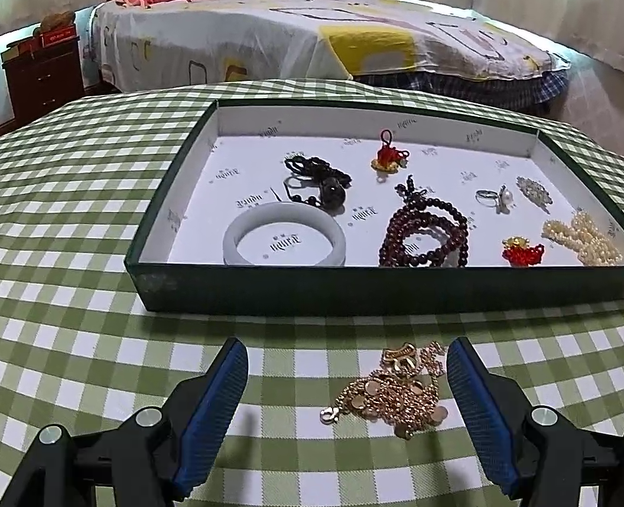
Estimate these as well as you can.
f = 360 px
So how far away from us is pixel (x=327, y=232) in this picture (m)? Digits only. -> 0.218
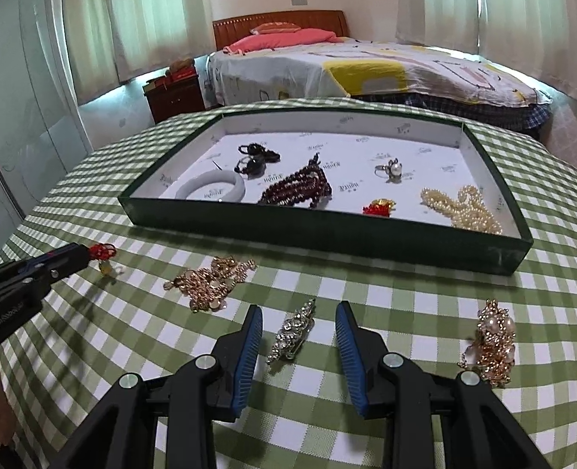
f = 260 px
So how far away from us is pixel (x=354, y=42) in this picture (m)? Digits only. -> 1.858
